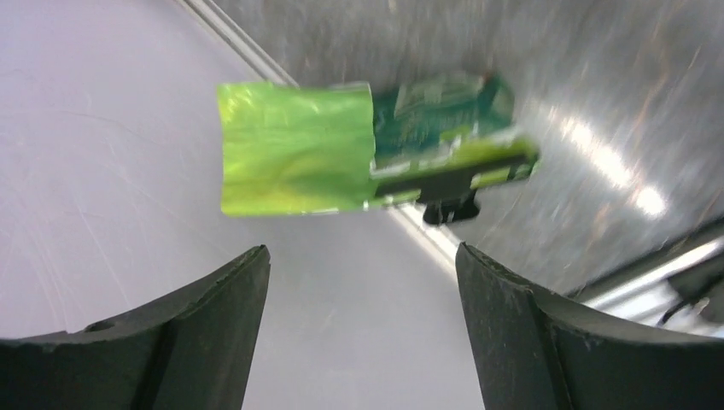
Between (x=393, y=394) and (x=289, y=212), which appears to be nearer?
(x=289, y=212)

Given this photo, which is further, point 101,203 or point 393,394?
point 393,394

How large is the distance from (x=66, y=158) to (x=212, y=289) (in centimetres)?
32.1

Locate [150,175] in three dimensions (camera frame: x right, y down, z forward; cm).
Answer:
(-21.1, -3.0, 35.6)

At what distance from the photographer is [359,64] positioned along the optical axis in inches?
16.97

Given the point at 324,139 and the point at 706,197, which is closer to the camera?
the point at 324,139

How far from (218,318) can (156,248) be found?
26.5 centimetres

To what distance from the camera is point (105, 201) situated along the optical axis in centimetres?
31.5

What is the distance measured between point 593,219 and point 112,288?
45.7cm

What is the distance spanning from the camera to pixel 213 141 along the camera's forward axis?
1.408ft

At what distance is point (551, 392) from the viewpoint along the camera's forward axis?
73 millimetres

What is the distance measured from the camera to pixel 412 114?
320mm

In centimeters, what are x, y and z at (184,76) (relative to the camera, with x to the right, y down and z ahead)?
(-23.3, -16.5, 46.7)

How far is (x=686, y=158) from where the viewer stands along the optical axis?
0.338m

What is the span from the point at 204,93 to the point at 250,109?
223mm

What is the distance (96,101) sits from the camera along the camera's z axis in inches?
14.55

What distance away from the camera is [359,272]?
0.441 meters

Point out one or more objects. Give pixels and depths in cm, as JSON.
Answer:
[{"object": "pouch", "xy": [342, 145], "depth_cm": 29.2}]
